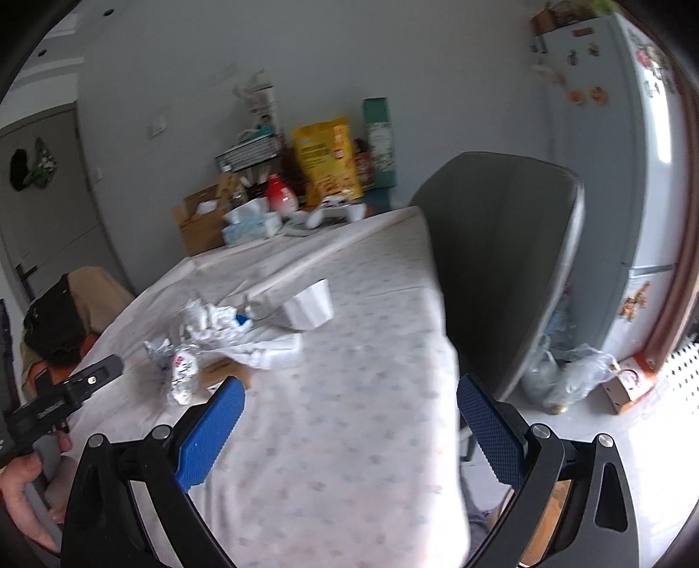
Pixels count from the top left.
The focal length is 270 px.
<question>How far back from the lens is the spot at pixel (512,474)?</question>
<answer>5.6 cm</answer>
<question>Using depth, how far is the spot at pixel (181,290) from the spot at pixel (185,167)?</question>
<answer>92.0 cm</answer>
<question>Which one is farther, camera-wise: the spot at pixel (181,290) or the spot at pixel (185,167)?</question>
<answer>the spot at pixel (185,167)</answer>
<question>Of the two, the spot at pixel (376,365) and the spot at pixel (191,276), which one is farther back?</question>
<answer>the spot at pixel (191,276)</answer>
